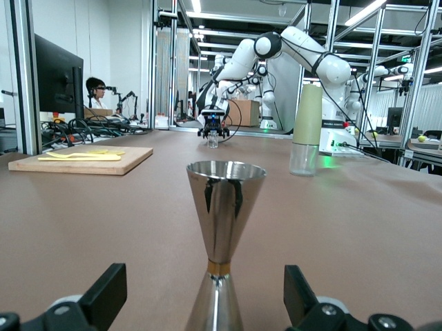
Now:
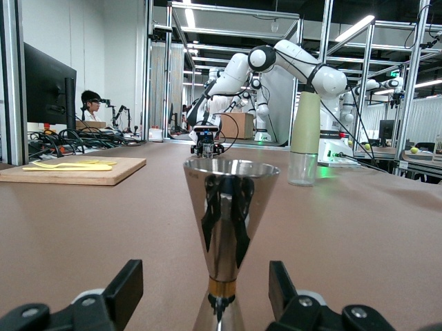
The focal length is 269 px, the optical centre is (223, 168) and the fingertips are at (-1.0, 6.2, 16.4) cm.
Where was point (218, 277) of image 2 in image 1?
[215, 259]
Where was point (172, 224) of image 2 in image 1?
[178, 212]
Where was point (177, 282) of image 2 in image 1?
[183, 264]
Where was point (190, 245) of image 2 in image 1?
[194, 232]
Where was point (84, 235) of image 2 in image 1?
[99, 222]
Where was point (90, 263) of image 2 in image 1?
[105, 246]
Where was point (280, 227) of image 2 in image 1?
[278, 216]
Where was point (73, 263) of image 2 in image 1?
[91, 246]
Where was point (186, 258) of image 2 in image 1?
[190, 243]
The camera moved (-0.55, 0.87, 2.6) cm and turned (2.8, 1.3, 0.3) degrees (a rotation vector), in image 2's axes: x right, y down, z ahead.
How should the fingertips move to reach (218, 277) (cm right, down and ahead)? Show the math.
Match in image 1: (215, 259)
Lens distortion: small
Without the rotation = (215, 259) rotated by (-2.8, -1.3, -0.3) degrees = (209, 274)
Shift in x = 209 - 218 = -9 px, too small to triangulate
Depth ~ 12.5 cm
Right of the camera = (x - centre x) * depth / focal length = (218 - 223) * 12.5 / 269 = -0.2 cm
Down from the camera = (y - centre y) * depth / focal length = (277 - 168) * 12.5 / 269 = 5.1 cm
From the fingertips = (right, down, depth) - fingertips = (-0.2, 5.1, 12.5) - (-1.0, 6.2, 16.4) = (0.8, -1.1, -3.9) cm
If I closed now, would that point be between the fingertips? maybe
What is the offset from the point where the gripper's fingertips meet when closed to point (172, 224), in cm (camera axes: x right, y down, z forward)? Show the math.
Match in image 1: (178, 212)
Lens distortion: small
Without the rotation = (178, 212) rotated by (-2.8, -1.3, -0.3) degrees = (172, 226)
Shift in y = 226 - 224 = 2 px, too small to triangulate
Depth ~ 36.1 cm
Right of the camera = (x - centre x) * depth / focal length = (172 - 223) * 36.1 / 269 = -6.8 cm
Down from the camera = (y - centre y) * depth / focal length = (224 - 168) * 36.1 / 269 = 7.5 cm
From the fingertips = (right, down, depth) - fingertips = (-6.8, 7.5, 36.1) - (-1.0, 6.2, 16.4) = (-5.8, 1.3, 19.7) cm
If I closed now, would that point be between the fingertips? no
